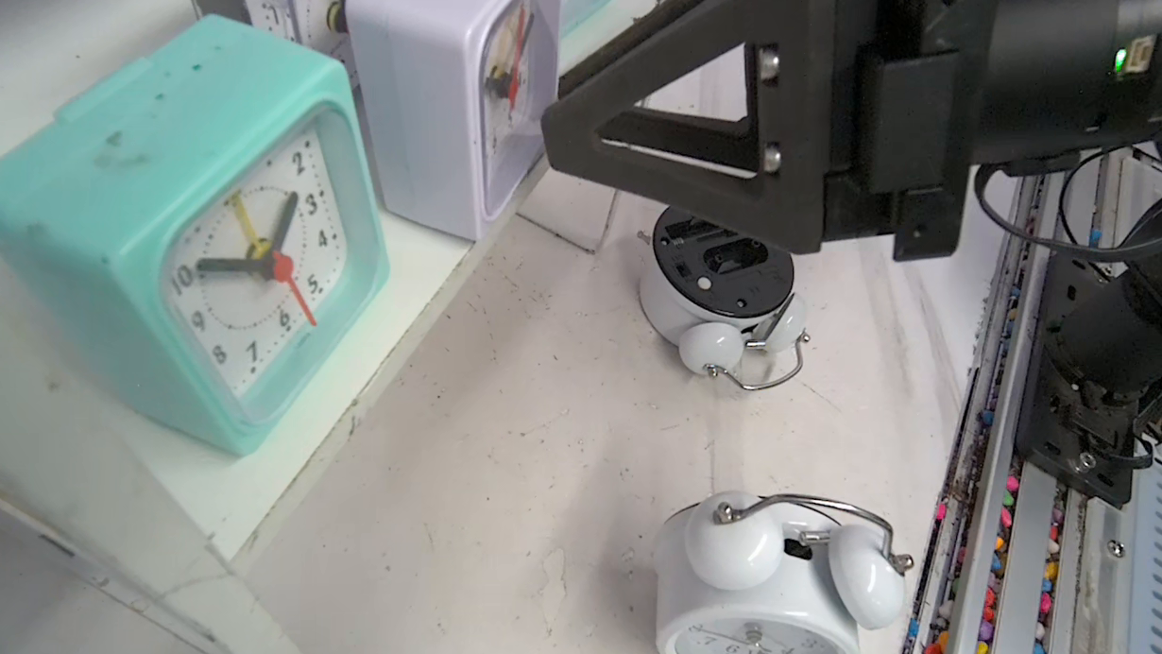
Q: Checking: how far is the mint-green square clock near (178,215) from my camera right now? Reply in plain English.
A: The mint-green square clock near (178,215) sits 101 mm from the camera.
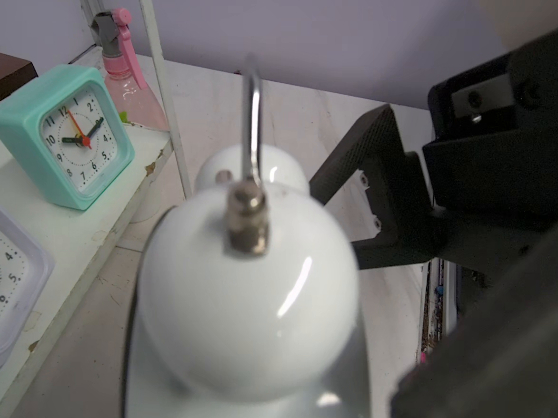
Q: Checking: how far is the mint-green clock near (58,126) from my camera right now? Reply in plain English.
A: The mint-green clock near (58,126) sits 181 mm from the camera.
